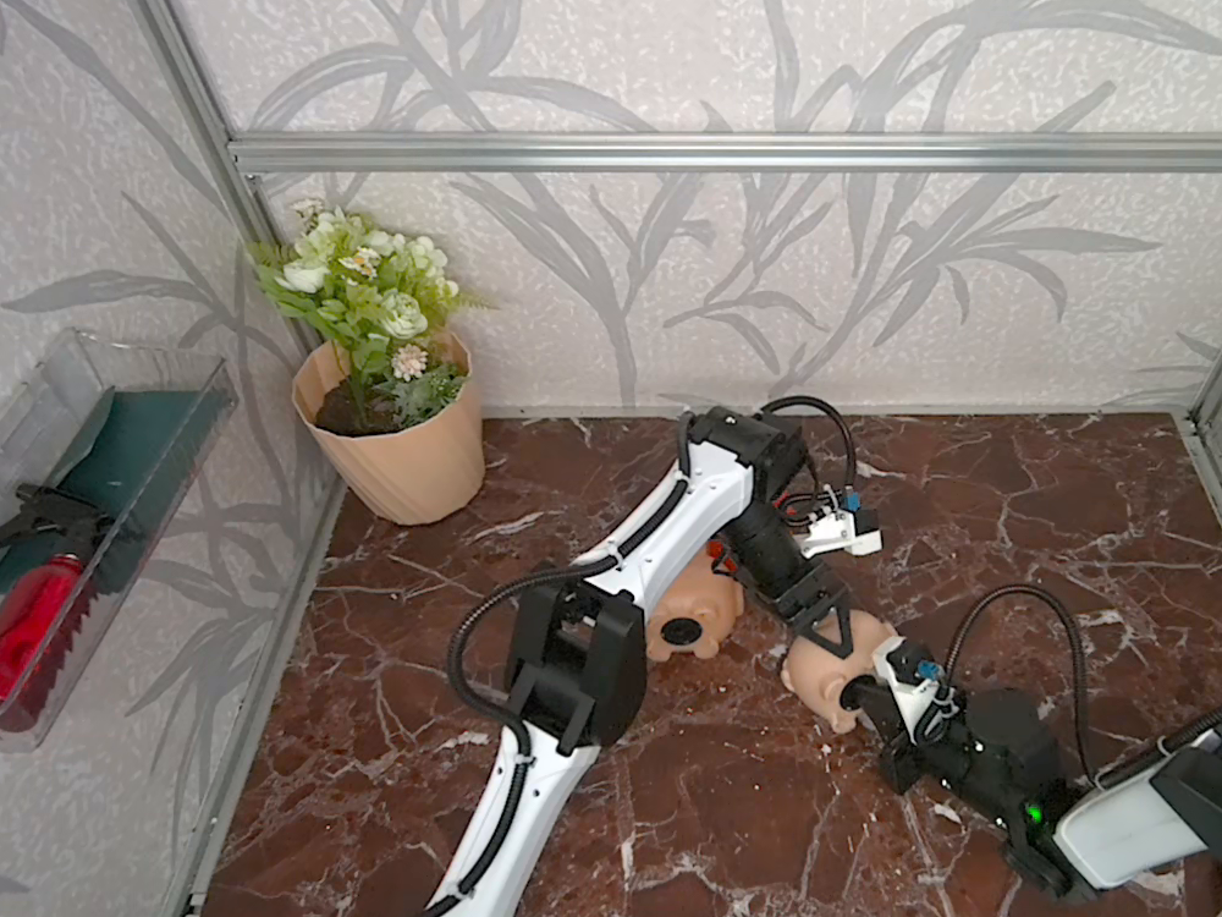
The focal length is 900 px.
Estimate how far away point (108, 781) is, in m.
0.81
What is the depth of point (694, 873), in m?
0.85
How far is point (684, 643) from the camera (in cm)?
95.6
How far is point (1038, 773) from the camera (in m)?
0.70
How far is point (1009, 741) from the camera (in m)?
0.70
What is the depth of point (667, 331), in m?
1.17
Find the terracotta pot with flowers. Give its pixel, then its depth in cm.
(394, 405), 100.1 cm
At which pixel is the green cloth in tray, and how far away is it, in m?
(121, 488), 0.725 m
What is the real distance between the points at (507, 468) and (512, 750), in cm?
57.4
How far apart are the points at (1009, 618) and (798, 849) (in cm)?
36.1
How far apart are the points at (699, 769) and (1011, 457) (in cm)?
58.5
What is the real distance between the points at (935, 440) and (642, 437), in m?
0.39
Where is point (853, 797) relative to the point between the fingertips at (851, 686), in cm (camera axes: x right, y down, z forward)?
0.2, 11.0, -0.3
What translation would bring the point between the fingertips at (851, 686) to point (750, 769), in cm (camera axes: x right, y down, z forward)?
-10.0, 8.9, 1.9
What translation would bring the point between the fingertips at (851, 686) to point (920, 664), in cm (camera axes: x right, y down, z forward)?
4.4, -4.6, -12.6
